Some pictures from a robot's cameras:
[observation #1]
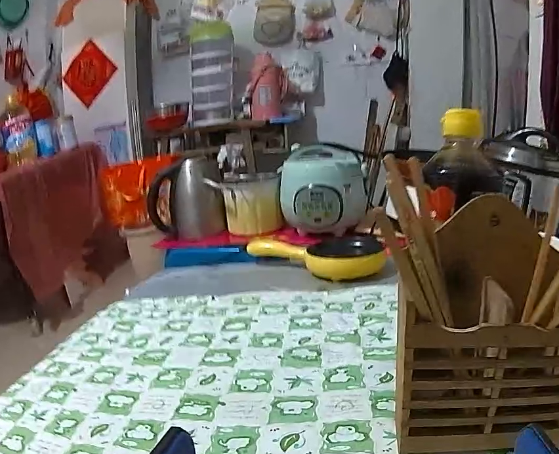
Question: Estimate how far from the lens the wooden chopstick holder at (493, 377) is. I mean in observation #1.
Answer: About 23.8 cm

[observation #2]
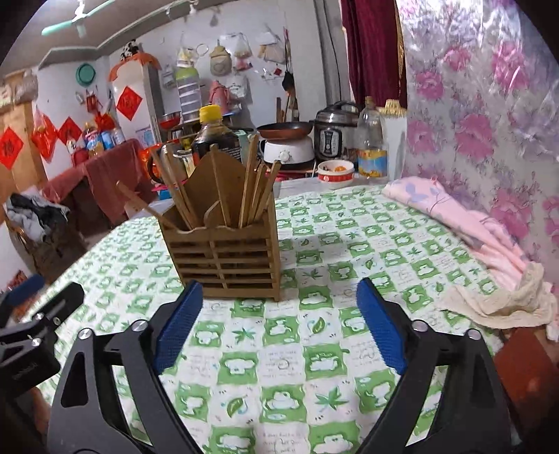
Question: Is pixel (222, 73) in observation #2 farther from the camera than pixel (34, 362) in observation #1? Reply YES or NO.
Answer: YES

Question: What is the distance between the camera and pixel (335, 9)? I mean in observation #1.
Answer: About 219.0 cm

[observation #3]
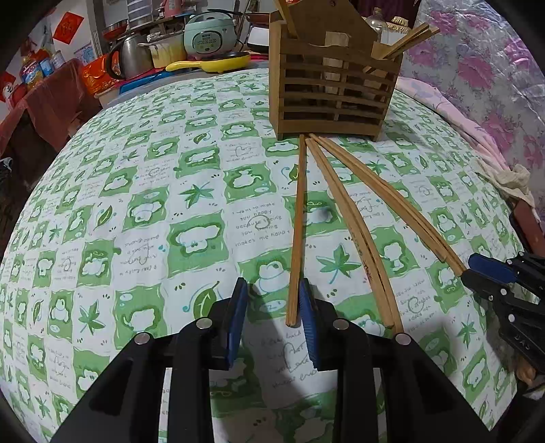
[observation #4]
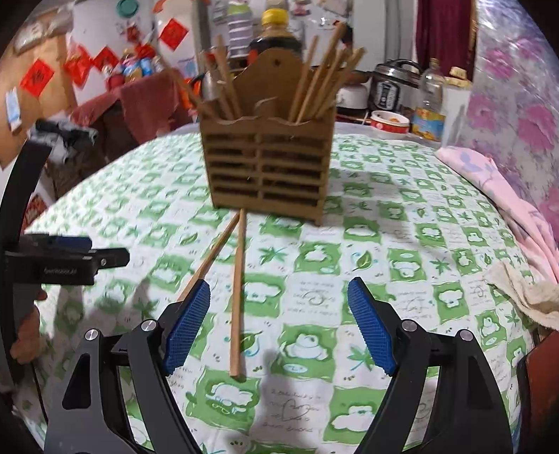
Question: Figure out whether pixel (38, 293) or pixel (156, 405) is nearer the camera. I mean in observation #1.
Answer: Pixel (156, 405)

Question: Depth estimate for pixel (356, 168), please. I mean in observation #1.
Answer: About 95.6 cm

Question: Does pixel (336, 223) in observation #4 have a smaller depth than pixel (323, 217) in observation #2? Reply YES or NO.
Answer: YES

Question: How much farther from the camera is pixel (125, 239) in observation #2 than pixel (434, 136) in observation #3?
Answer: 22.3 cm

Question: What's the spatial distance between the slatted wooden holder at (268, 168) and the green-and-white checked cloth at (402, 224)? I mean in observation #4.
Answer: About 17.5 cm

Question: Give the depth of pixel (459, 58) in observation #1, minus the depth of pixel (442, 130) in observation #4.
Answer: 150.7 cm

